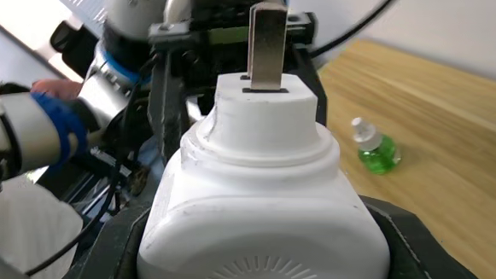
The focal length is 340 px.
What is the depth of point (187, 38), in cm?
15.3
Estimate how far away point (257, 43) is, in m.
0.072
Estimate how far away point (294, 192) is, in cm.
6.8
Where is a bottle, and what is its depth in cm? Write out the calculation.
Position in the image: (379, 153)
Edges: (358, 156), (384, 135)
Size in pixels = √((384 - 358)² + (156 - 135)²) = 33 px
Physical size ≈ 3.8 cm
Distance from the camera = focal length · physical size / size in pixels = 340 · 3.8 / 33 = 39.2 cm
